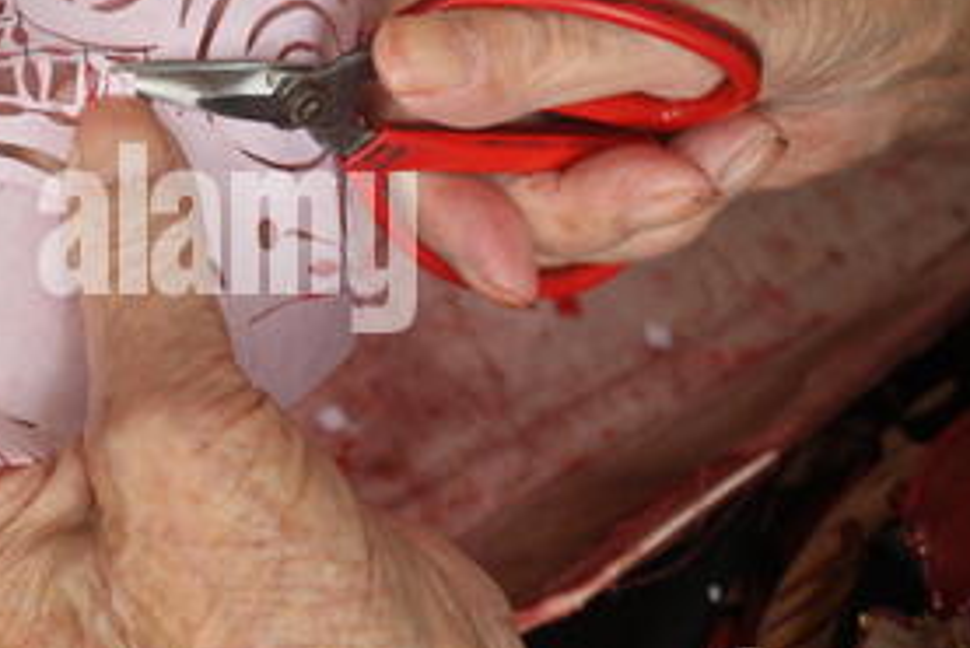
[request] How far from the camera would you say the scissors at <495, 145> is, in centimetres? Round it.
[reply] 45 centimetres
